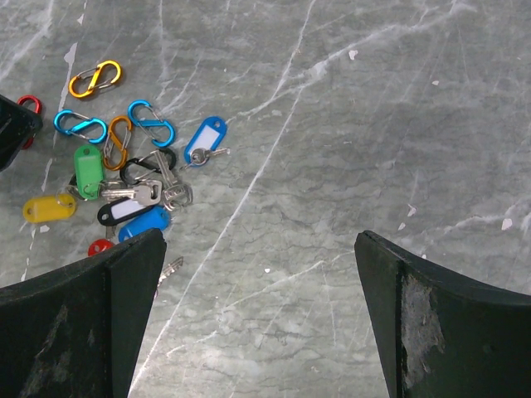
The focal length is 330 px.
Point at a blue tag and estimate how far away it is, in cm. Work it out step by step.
Location: (211, 133)
Opposite edges: (195, 134), (216, 148)
Apparent span = sqrt((216 - 195)**2 + (148 - 134)**2) = 25 px
Actual span ~ 2.2 cm
Distance = focal length * actual span / apparent span = 330 * 2.2 / 25 = 29.0 cm
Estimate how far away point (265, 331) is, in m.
0.268
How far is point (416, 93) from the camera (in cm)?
28.4
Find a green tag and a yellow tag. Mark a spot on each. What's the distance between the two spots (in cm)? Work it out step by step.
Green tag: at (87, 157), depth ~ 28.8 cm
Yellow tag: at (41, 209), depth ~ 28.7 cm
Offset in the image plane ~ 6.2 cm
Depth offset = 28.8 - 28.7 = 0.1 cm
Total distance = sqrt(offset in the image plane**2 + depth offset**2) = sqrt(6.2**2 + 0.1**2) = 6.2 cm
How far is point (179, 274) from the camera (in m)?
0.277
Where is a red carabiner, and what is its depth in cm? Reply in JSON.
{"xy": [34, 99], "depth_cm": 29.8}
